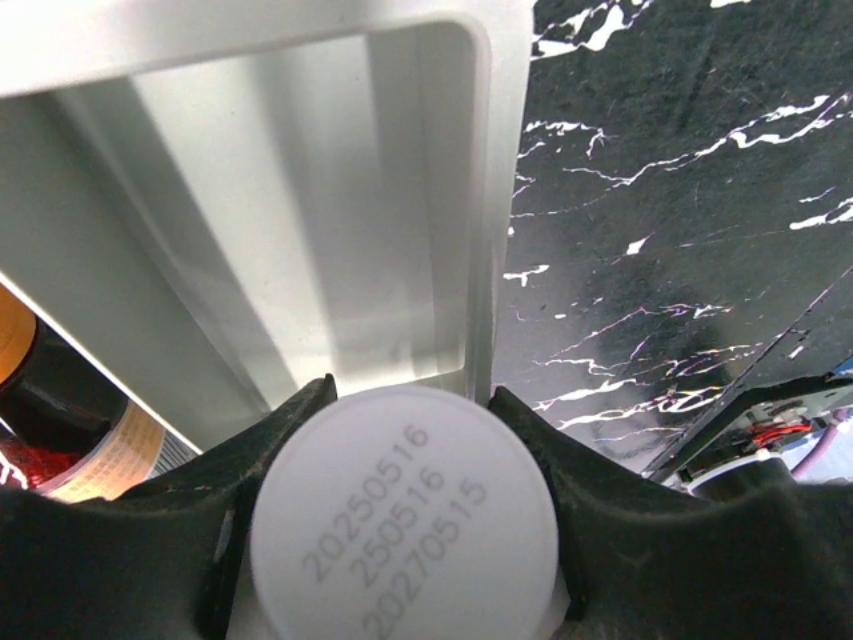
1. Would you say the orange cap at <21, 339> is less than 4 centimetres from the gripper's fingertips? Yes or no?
no
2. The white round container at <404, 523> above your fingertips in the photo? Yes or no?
No.
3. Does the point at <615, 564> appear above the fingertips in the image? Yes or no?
No.
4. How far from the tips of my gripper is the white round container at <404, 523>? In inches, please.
3.2 inches.
